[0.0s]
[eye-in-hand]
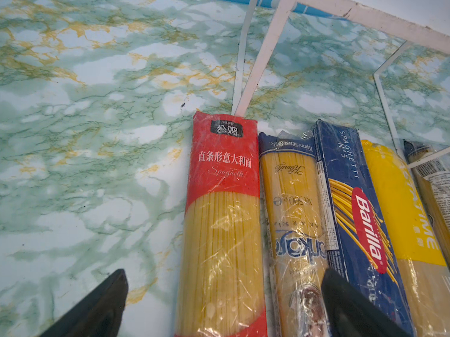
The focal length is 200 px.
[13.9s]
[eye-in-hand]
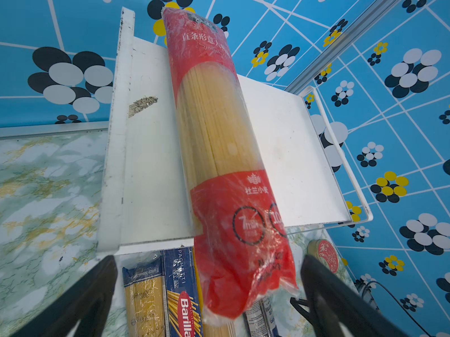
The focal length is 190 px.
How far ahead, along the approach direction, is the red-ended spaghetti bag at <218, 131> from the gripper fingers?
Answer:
8.0 centimeters.
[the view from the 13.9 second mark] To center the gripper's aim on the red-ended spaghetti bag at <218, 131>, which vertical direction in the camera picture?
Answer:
Up.
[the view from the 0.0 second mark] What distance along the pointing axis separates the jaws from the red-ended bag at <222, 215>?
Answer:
9.2 centimeters.
